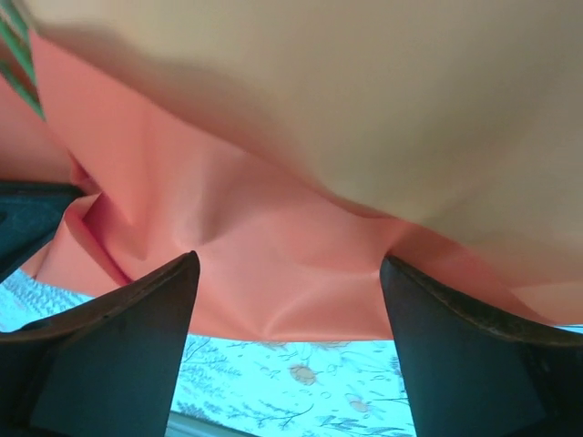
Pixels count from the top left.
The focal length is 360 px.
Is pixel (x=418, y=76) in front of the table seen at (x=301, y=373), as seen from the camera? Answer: yep
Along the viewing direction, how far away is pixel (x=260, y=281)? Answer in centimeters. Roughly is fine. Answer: 17 centimeters
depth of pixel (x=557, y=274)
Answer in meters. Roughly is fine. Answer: 0.12 meters
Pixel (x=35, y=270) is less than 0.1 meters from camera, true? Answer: nope
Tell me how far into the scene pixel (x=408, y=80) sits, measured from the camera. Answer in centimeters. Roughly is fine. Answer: 11 centimeters
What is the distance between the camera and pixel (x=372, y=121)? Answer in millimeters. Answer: 121 millimeters
